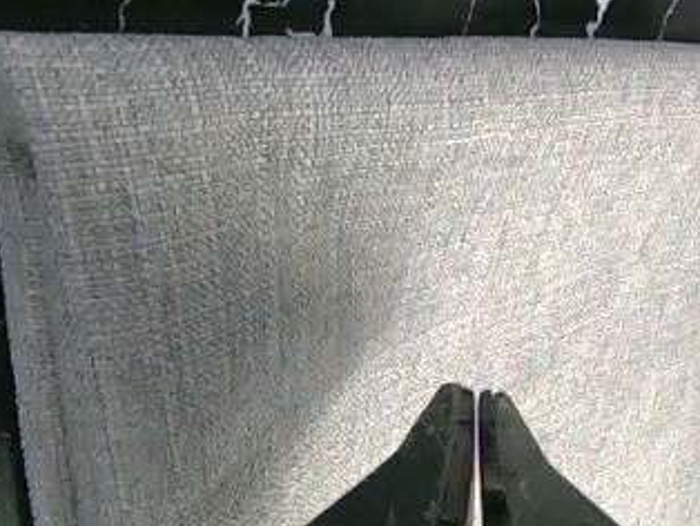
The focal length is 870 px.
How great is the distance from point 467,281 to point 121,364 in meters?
0.073

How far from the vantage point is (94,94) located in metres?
0.109

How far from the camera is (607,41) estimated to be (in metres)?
0.183

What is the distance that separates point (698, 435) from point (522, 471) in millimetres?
209

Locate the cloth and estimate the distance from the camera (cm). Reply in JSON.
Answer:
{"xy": [397, 221], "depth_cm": 14.9}

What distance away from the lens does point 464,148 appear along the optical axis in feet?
0.497

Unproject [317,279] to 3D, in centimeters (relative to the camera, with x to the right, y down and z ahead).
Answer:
(-0.5, 0.3, 14.2)

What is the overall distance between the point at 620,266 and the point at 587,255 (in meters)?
0.016

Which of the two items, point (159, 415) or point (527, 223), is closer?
point (159, 415)

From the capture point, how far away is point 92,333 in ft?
0.387

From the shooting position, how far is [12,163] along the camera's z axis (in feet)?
0.366

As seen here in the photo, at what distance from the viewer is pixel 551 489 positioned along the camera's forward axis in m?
0.093

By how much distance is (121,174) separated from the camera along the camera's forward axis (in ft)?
0.372

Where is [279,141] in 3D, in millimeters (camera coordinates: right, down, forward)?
(-9, -17, 126)

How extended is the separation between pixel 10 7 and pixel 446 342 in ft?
0.318

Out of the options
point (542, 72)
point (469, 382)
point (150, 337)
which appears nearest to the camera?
point (150, 337)

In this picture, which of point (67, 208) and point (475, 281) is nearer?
point (67, 208)

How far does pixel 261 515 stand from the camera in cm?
15.4
